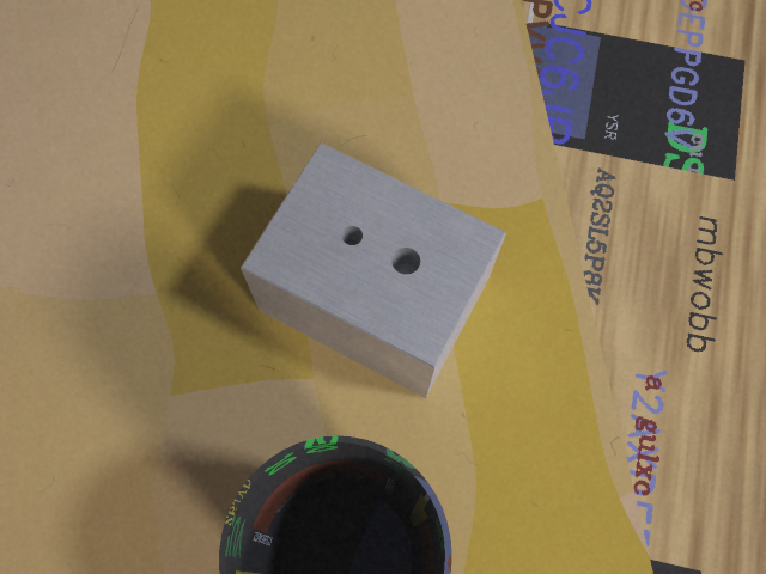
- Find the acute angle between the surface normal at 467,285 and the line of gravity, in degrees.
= 0
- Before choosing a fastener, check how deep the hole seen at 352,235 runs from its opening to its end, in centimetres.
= 1
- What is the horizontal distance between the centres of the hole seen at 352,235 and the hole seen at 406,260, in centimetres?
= 2
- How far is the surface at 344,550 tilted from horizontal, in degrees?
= 0
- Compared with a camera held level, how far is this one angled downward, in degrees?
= 71
